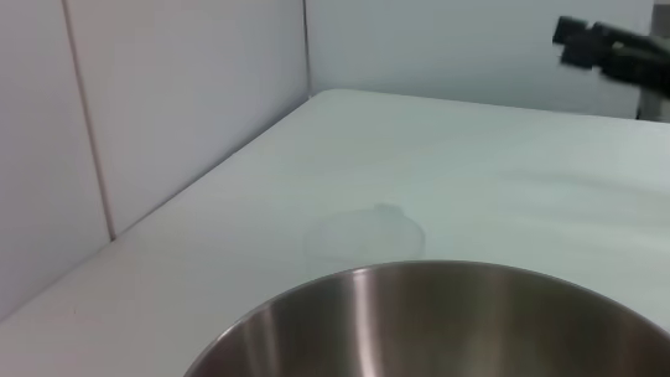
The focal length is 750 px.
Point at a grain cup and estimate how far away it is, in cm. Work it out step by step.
Pixel: (365, 236)
Edges: (304, 248), (420, 227)
Apparent size = √((420 − 304)² + (248 − 227)²) = 118 px
Physical size ≈ 9.5 cm
Distance = focal length × physical size ÷ apparent size = 750 × 9.5 ÷ 118 = 60.4 cm
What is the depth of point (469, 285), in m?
0.389
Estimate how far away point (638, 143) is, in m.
0.749
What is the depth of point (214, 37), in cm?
69.8
